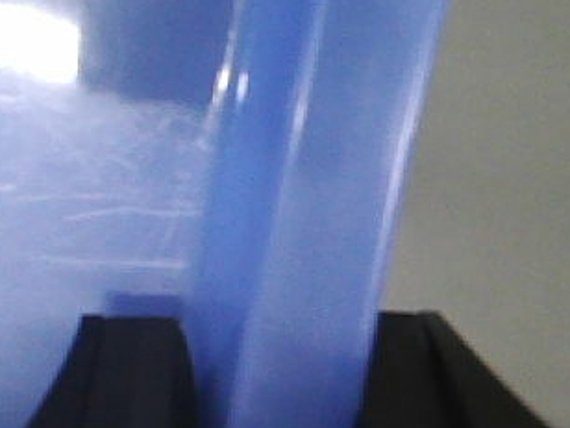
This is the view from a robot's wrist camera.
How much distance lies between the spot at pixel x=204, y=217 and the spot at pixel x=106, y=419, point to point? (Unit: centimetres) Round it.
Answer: Straight line: 6 cm.
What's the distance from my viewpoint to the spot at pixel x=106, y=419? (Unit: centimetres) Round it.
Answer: Its depth is about 9 cm.
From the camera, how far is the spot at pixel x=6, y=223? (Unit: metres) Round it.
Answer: It's about 0.14 m away.
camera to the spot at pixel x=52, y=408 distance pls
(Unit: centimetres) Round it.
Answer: Looks like 9 cm.
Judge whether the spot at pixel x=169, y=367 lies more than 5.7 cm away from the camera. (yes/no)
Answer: Yes.
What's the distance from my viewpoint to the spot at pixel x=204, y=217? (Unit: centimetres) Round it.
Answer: That's 14 cm.
